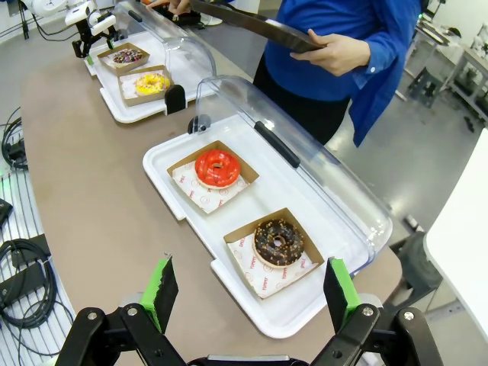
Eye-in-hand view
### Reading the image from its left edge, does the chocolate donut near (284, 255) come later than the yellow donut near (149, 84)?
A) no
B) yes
B

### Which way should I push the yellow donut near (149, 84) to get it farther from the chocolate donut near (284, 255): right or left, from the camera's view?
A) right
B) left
B

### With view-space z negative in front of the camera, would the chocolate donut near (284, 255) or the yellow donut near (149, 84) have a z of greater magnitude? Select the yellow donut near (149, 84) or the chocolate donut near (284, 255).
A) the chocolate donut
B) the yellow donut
B

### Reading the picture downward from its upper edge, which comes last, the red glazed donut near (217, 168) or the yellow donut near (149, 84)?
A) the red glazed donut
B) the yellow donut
A

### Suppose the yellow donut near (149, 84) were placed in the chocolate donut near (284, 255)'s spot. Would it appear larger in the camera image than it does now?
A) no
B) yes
B

